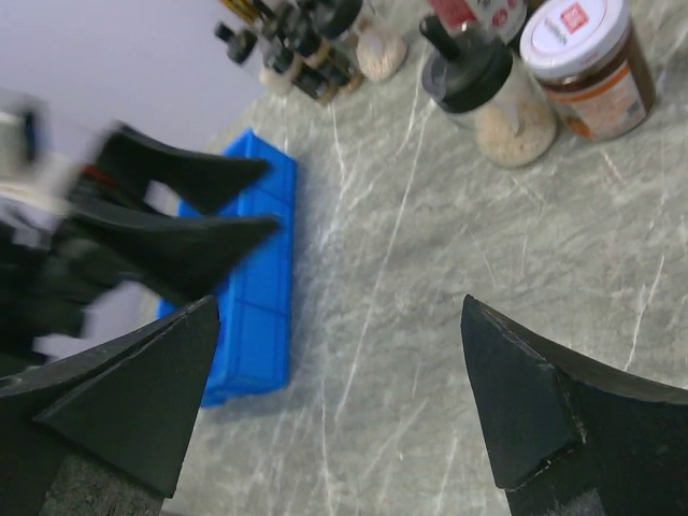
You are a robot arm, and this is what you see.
### What forward advance puts the fingertips level with the jar at <582, 51>?
The jar at <582, 51> is 174 millimeters ahead.

### What depth would a depth sensor at the camera report for the blue tray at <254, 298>?
Estimated at 480 millimeters.

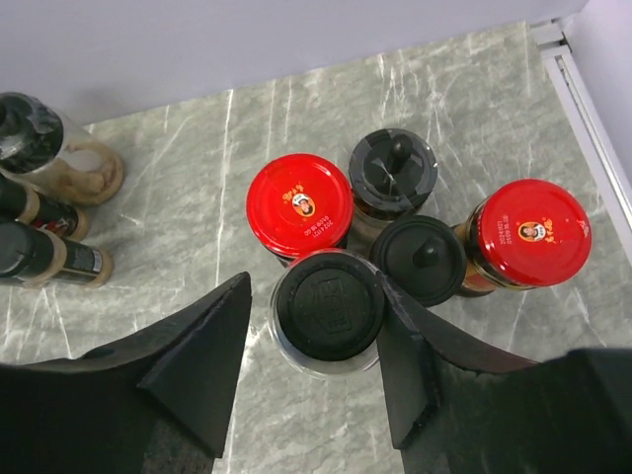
### What forward advance puts the fingertips level with the black-capped jar at <393, 163>?
The black-capped jar at <393, 163> is 112 millimeters ahead.

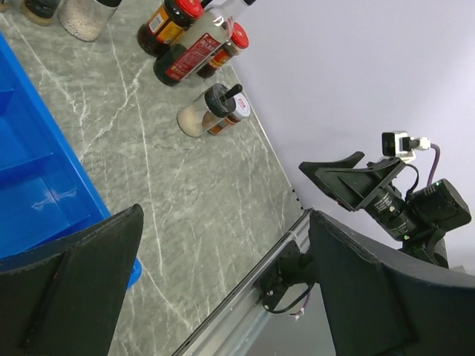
### What forward advance puts the fingertips level with the blue tray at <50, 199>?
The blue tray is 128 millimeters ahead.

